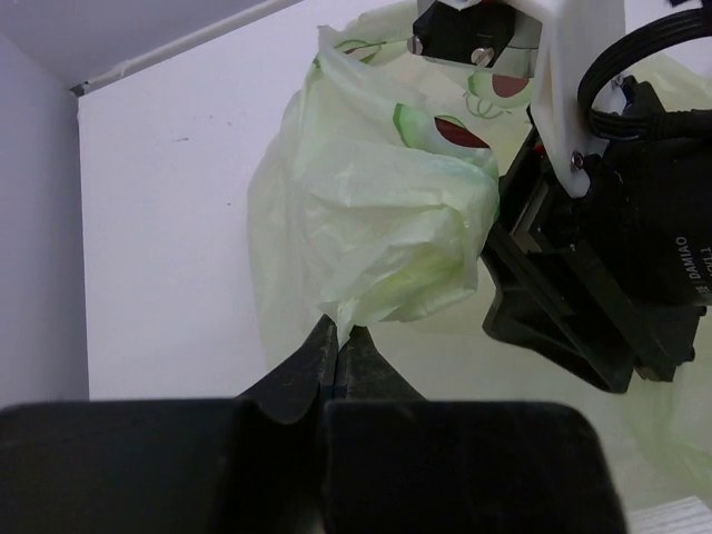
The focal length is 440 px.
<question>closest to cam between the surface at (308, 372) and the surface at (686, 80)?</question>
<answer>surface at (308, 372)</answer>
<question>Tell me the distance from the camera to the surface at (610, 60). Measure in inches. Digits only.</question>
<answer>4.8</answer>
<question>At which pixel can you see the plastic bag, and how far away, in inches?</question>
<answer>(378, 223), 4.8 inches</answer>
